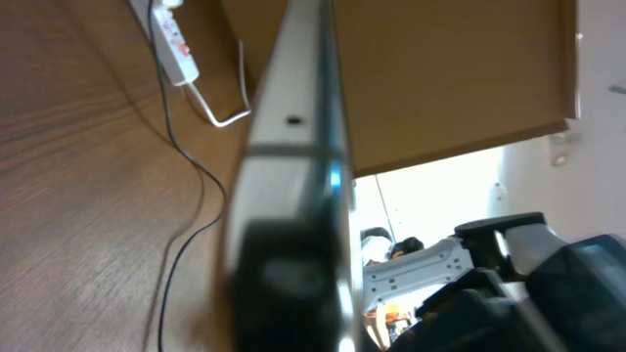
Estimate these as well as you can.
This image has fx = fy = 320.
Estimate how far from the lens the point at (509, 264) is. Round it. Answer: 46 centimetres
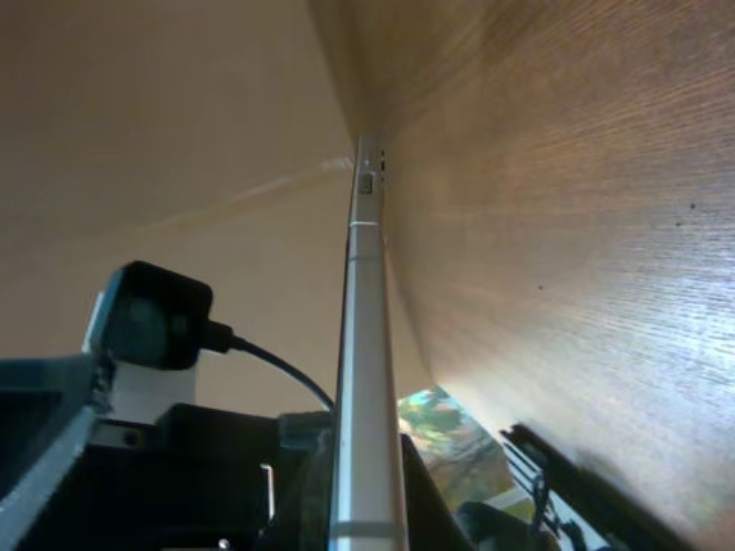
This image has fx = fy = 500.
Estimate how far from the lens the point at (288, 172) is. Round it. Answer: 79 centimetres
